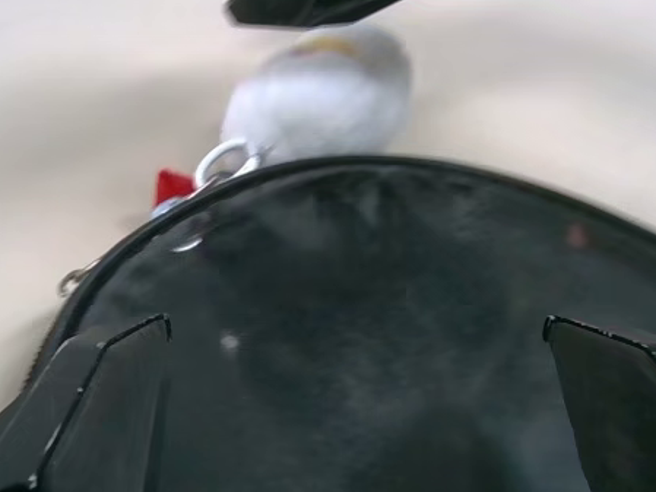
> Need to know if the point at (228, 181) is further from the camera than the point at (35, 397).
yes
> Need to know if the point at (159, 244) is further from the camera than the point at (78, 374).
yes
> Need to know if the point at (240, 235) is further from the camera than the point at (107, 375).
yes
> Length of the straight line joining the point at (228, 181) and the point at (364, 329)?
about 6.2 cm
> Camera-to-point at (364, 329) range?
about 14.7 cm
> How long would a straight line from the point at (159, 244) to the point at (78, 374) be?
about 8.9 cm
